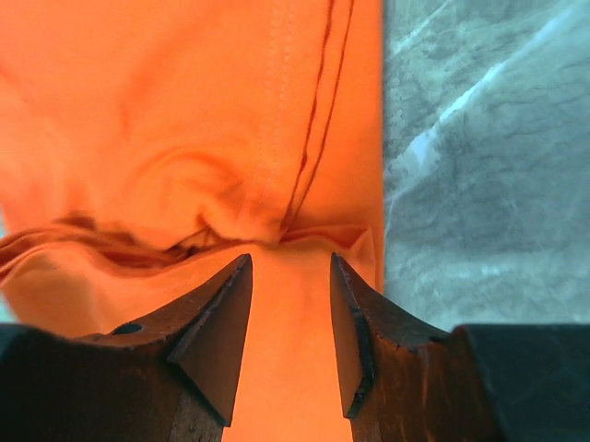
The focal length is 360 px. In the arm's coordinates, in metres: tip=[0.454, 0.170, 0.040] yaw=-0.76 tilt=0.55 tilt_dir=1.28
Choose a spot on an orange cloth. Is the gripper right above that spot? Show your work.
Orange cloth: at (207, 124)
Where the gripper would land: (299, 248)
Error right in the image ~ -0.039 m
Error up in the image ~ 0.053 m
Image right, in the arm's axes = (cos(yaw), sin(yaw)) = (cos(-0.76), sin(-0.76)) = (0.725, -0.689)
Image up, in the arm's axes = (-sin(yaw), cos(yaw)) = (0.689, 0.725)
Move = error right * image right + error up * image up = -0.039 * (0.725, -0.689) + 0.053 * (0.689, 0.725) = (0.008, 0.065) m
New position = tip + move = (0.454, 0.170) + (0.008, 0.065) = (0.462, 0.235) m
Length of the move = sqrt(0.008**2 + 0.065**2) = 0.065 m
Lined up (within 0.02 m)? 0.065 >= 0.02, so no
